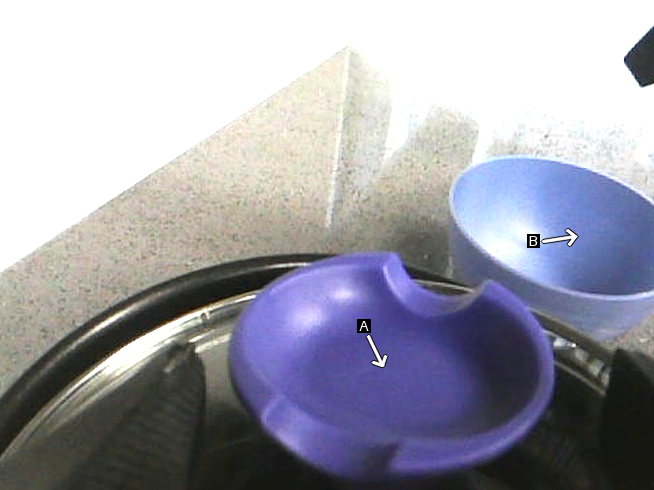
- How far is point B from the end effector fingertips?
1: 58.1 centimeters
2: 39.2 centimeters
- 2
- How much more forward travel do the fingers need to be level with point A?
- 1.7 centimeters
